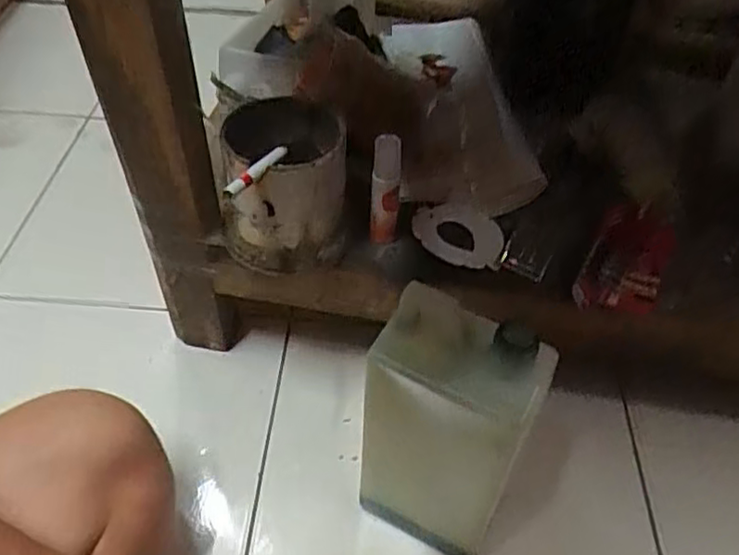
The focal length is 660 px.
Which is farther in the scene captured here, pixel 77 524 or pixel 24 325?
pixel 24 325

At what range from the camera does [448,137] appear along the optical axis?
1.908 feet

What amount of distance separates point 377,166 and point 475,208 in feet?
0.33

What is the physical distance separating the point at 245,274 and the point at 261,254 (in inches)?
1.43

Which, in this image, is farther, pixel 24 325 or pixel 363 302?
pixel 24 325

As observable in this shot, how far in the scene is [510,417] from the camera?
1.108 ft

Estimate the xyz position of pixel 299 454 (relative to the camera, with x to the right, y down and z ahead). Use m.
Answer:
(-0.058, 0.145, 0.539)

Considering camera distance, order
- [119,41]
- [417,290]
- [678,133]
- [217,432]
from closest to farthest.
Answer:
1. [417,290]
2. [119,41]
3. [217,432]
4. [678,133]

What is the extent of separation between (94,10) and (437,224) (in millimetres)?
276

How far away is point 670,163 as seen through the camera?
1.890ft

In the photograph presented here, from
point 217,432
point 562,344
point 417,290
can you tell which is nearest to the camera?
point 417,290

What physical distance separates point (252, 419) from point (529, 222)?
27.8cm

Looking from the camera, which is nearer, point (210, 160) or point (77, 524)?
point (77, 524)

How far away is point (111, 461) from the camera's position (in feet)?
1.26

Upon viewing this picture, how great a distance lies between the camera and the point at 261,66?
58.3 cm

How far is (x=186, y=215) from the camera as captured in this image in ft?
1.59

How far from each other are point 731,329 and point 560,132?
8.21 inches

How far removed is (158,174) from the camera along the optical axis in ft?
1.50

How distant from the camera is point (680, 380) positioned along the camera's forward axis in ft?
1.69

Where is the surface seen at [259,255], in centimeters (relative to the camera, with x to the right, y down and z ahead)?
(-7.8, -1.5, 46.3)

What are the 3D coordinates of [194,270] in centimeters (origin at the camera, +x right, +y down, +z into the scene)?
(-13.7, -0.5, 51.2)

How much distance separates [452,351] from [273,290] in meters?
0.19

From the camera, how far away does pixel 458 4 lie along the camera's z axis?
977mm
